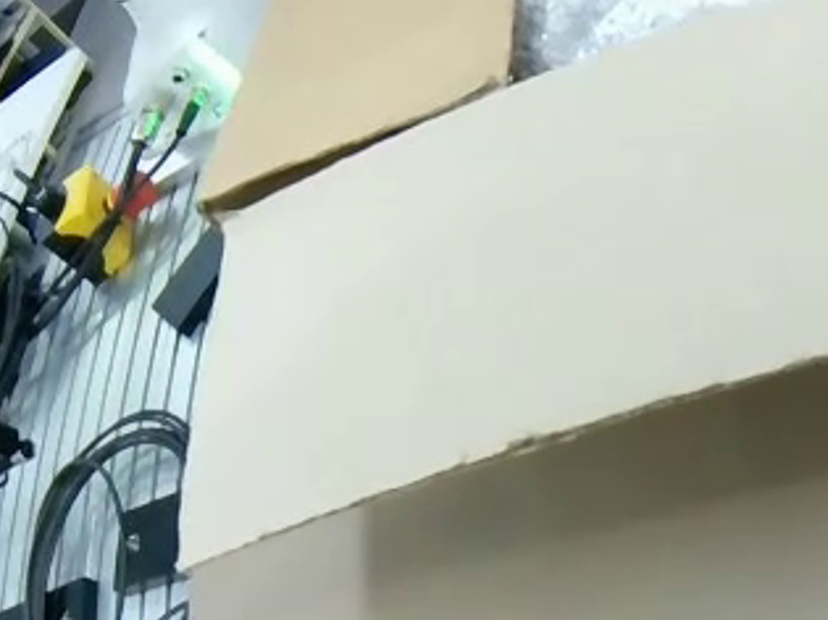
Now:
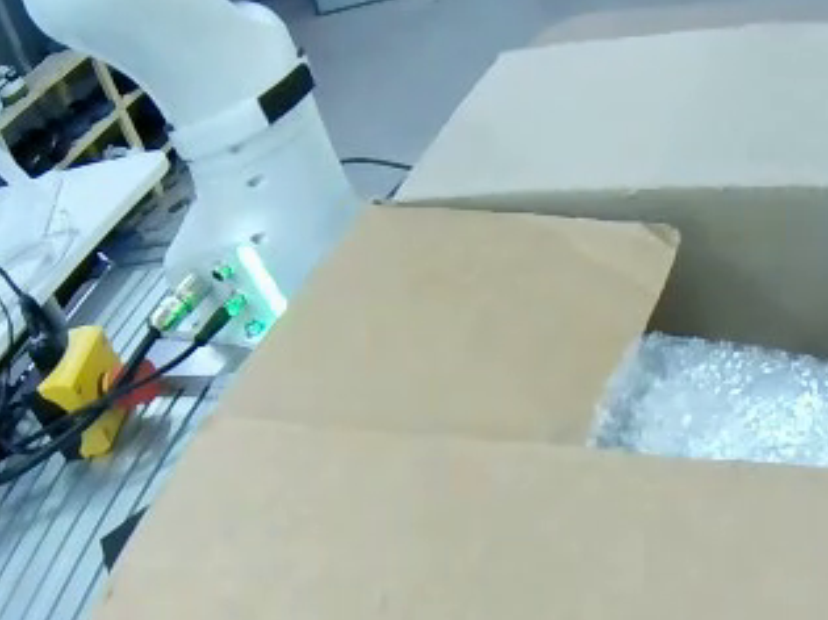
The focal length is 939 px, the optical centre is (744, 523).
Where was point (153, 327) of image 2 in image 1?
[137, 141]
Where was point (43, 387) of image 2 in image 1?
[59, 226]
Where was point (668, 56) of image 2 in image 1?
out of view
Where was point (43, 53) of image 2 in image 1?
out of view
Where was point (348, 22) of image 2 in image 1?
out of view
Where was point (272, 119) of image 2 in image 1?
out of view
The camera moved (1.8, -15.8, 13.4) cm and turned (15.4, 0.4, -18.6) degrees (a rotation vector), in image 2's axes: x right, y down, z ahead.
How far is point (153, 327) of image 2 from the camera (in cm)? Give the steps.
In image 1: (137, 141)
Lens distortion: too large to triangulate
Depth by eye ≈ 61.3 cm
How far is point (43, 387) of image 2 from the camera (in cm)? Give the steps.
In image 1: (59, 226)
Lens distortion: too large to triangulate
Depth by eye ≈ 57.3 cm
